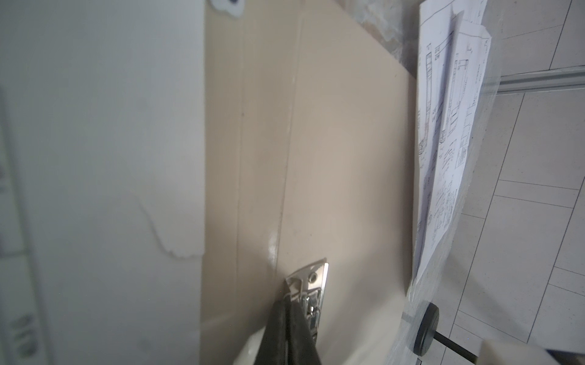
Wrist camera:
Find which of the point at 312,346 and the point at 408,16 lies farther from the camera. The point at 408,16 is farther.
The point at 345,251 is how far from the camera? The camera is 0.13 m from the point at 345,251.
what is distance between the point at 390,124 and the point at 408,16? That's roughly 0.06 m.
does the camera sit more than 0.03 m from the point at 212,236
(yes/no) yes
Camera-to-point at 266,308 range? Looks like 0.09 m.
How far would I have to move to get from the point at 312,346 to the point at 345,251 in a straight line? 0.07 m or so.
